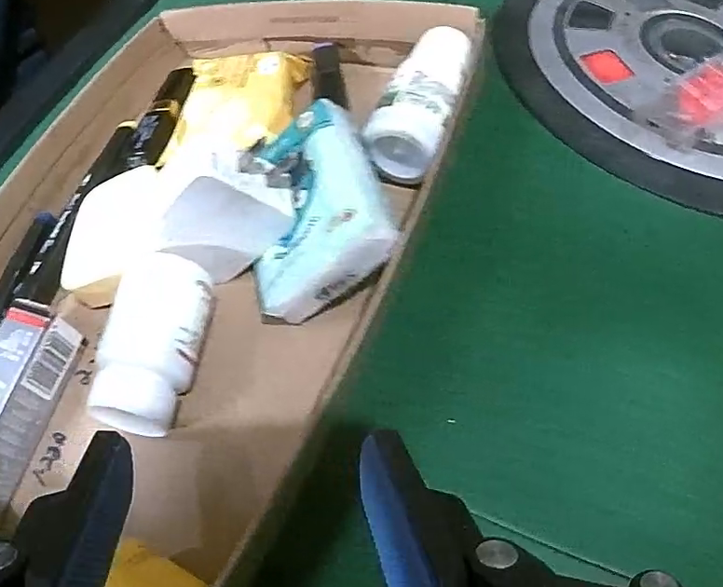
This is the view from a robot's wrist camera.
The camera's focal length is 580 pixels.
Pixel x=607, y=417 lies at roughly seventeen centimetres from the camera.
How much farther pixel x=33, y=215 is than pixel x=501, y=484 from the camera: nine centimetres.
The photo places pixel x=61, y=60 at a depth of thirty-eight centimetres.
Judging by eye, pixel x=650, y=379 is eighteen centimetres from the camera.
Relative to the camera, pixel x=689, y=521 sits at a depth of fifteen centimetres.
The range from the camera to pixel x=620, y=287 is twenty centimetres.
